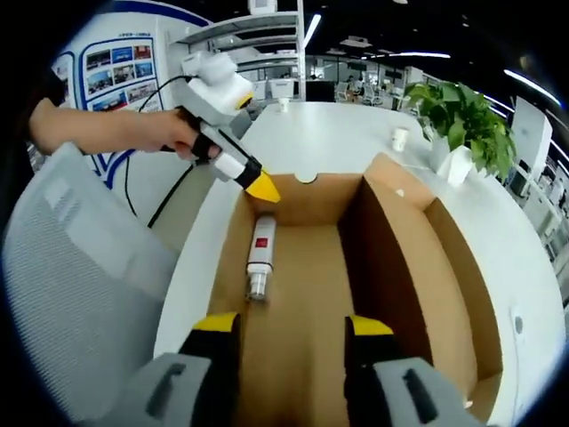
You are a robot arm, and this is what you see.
Question: Kindly provide the distance between the surface at 183,294 and the surface at 292,111.
[A] 1052 mm
[B] 676 mm
[C] 2544 mm
[D] 1636 mm
Answer: [A] 1052 mm

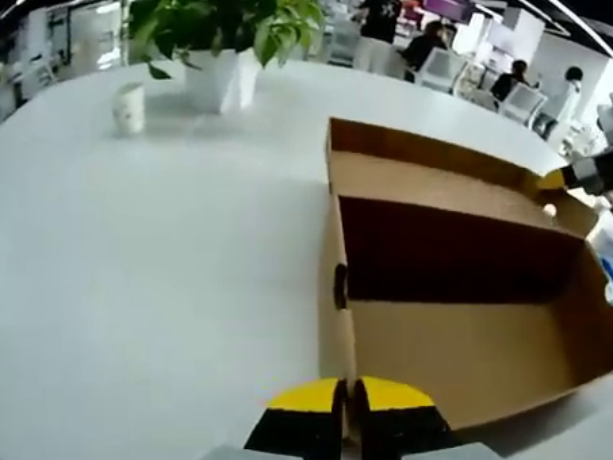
Question: Kindly provide the distance between the surface at 121,363 and the surface at 527,325.
[A] 3412 mm
[B] 379 mm
[C] 788 mm
[D] 1640 mm
Answer: [B] 379 mm

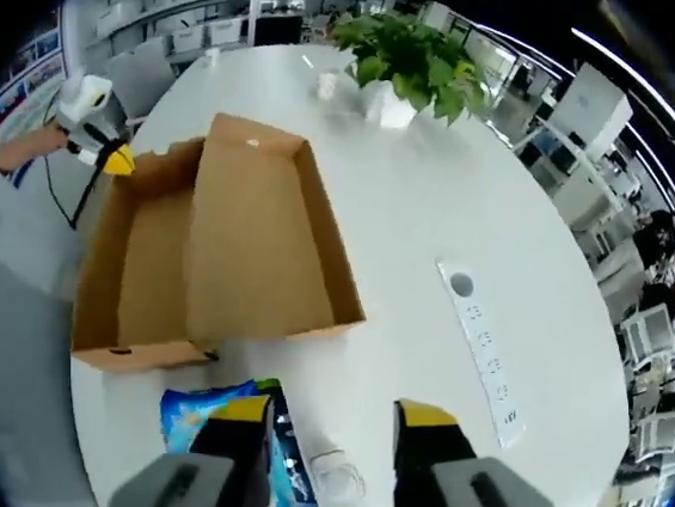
Question: Kindly provide the distance between the surface at 479,196 and the surface at 429,169.
[A] 65 mm
[B] 452 mm
[C] 237 mm
[D] 124 mm
Answer: [D] 124 mm

